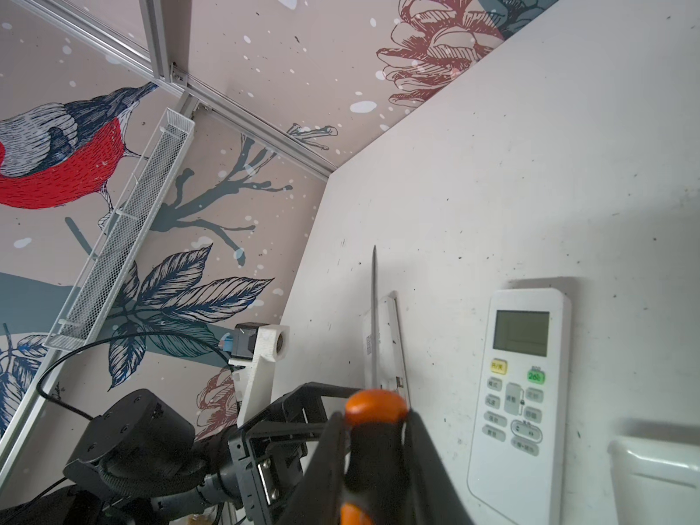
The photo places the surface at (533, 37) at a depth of 11.7 in.
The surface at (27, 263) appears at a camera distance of 23.9 in.
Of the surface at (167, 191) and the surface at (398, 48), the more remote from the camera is the surface at (167, 191).
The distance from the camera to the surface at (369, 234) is 18.7 in.
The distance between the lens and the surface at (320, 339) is 19.5 in.
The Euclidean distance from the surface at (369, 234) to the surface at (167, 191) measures 19.9 in.
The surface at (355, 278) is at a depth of 18.3 in.
